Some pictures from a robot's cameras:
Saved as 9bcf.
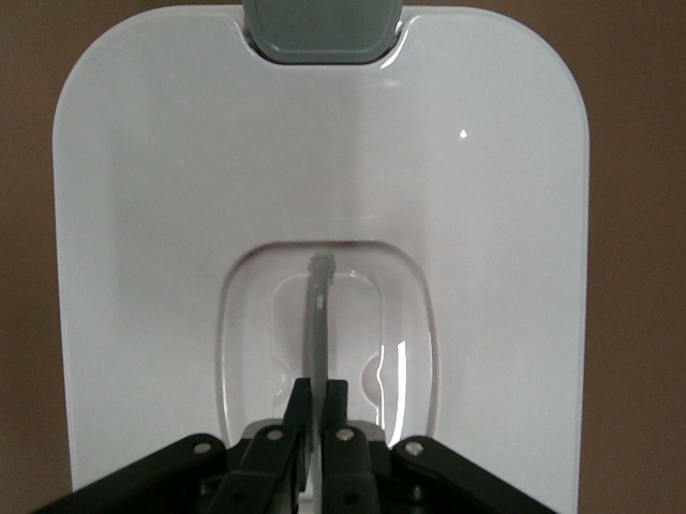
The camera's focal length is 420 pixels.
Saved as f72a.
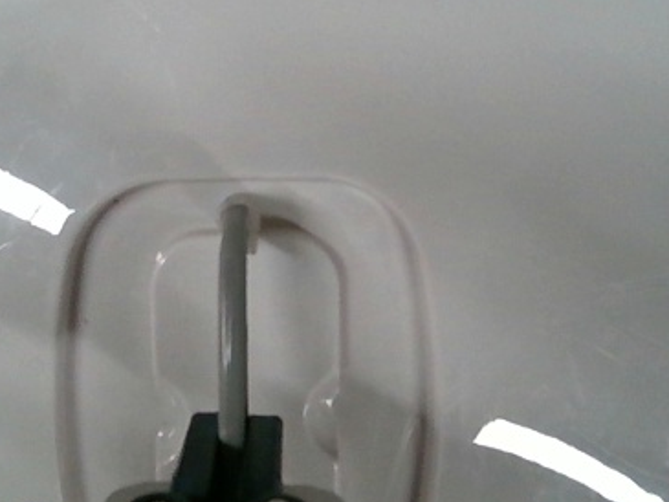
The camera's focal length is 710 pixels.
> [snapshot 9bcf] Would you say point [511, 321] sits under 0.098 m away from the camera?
No
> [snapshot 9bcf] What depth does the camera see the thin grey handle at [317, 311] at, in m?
The depth of the thin grey handle at [317, 311] is 0.186 m.
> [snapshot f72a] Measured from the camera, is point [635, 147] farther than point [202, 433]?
Yes
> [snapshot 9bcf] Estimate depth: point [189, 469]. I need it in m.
The picture puts point [189, 469] at a depth of 0.103 m.
